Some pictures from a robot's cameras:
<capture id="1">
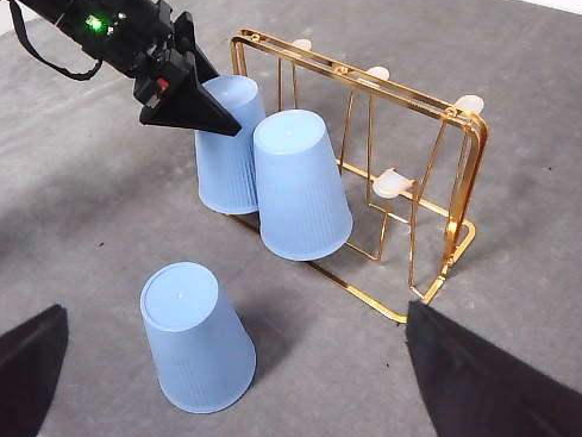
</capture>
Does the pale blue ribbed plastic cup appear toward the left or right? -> Left.
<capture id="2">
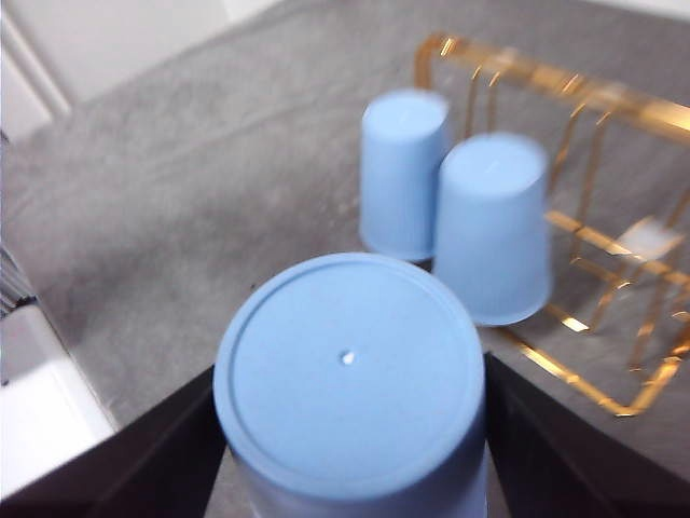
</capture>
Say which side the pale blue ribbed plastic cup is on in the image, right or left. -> Right.
